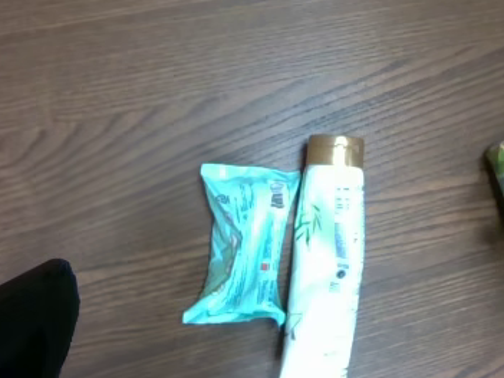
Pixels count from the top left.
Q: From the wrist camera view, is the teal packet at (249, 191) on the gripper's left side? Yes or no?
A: Yes
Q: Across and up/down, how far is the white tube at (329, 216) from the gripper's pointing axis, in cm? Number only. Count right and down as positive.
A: 1, 16
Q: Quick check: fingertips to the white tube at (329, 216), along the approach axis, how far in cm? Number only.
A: 23
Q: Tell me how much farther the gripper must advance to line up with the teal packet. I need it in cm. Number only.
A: 25
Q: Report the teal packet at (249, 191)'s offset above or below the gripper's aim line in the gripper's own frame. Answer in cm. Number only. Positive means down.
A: 15
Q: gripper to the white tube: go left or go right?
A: right
